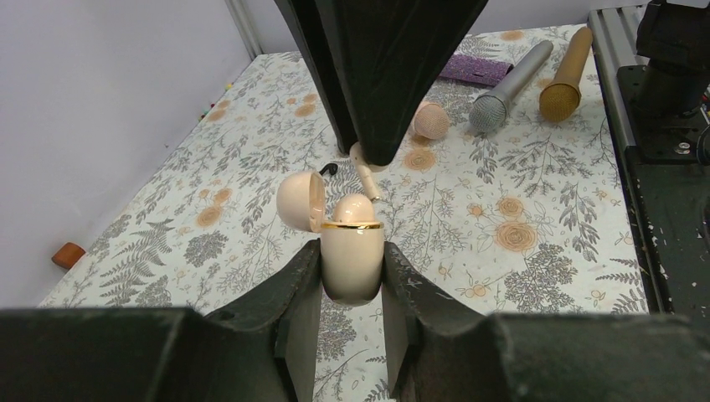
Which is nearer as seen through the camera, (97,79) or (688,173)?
(688,173)

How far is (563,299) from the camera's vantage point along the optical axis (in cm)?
33.1

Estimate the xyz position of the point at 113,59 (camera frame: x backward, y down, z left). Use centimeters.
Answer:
(-58.3, -23.7, 39.9)

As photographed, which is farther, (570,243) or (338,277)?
(570,243)

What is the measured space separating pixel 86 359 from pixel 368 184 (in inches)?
4.89

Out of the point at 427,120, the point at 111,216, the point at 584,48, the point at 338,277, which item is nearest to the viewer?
the point at 338,277

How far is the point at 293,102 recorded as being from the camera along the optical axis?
27.27 inches

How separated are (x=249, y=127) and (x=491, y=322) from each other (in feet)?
2.244

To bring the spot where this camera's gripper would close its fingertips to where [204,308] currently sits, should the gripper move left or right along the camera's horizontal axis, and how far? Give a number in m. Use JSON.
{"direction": "left", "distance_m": 0.175}

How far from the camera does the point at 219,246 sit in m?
0.481

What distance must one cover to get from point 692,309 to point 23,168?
30.13 inches

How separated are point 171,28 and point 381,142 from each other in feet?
2.369

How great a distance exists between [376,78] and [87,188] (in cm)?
60.5

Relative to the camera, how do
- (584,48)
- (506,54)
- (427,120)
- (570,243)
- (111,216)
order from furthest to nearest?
(506,54), (111,216), (584,48), (427,120), (570,243)

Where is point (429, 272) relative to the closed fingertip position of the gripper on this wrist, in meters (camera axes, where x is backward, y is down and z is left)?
(-0.234, 0.053, -0.080)

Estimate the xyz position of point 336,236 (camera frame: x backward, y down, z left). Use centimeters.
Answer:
(-11.8, 1.0, 0.6)

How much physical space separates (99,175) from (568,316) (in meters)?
0.695

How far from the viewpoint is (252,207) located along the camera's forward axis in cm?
51.9

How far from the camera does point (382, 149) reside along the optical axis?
0.484 ft

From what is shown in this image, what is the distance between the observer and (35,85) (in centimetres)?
48.7

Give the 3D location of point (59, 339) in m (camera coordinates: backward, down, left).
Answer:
(-0.032, 0.012, 0.027)

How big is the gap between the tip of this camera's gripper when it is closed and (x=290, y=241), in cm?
32.0

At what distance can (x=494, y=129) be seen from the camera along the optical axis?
19.97 inches

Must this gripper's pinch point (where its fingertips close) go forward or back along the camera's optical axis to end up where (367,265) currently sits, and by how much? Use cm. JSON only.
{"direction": "back", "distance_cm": 3.2}

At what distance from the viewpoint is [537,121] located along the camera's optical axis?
0.498m

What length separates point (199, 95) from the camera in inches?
30.00

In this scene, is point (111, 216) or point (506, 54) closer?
point (111, 216)
